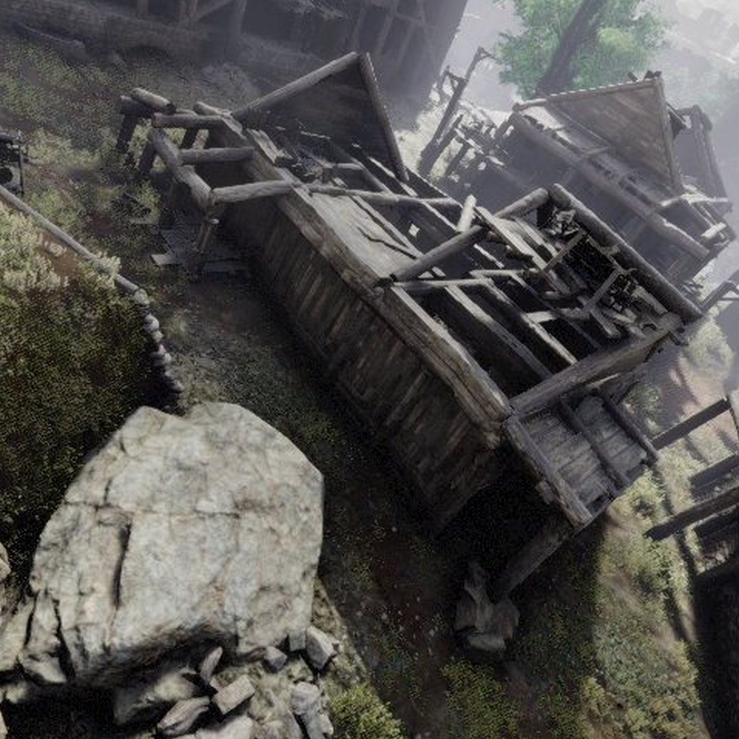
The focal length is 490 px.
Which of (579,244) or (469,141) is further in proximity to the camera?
(469,141)

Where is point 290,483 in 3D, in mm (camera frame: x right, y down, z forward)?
(-1683, 2401, 10146)

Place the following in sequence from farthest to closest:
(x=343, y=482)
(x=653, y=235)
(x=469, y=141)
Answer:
(x=469, y=141) > (x=653, y=235) > (x=343, y=482)

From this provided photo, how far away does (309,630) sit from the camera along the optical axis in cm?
912

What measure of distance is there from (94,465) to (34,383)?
1.97 metres

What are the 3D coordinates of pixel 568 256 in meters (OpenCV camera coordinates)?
(4.94, -2.81, 13.09)

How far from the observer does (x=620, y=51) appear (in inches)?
1411

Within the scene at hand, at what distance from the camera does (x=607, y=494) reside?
36.5 ft

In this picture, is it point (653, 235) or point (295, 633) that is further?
point (653, 235)

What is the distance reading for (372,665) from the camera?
31.3 ft

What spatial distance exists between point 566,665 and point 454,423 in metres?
6.13

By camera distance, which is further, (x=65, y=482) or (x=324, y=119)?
(x=324, y=119)

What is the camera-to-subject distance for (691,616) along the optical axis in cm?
1484

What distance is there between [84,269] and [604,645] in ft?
47.8

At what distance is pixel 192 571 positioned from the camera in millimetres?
7970

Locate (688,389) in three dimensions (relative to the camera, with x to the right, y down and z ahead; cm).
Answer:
(1567, 106, 2620)

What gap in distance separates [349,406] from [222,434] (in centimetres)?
455

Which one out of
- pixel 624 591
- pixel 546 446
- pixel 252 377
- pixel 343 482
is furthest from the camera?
pixel 624 591

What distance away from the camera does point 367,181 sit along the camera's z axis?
18743mm

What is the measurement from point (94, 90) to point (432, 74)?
1176 inches

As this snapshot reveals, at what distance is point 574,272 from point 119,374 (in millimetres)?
10733

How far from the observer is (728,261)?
179 feet

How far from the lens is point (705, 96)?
63.6m
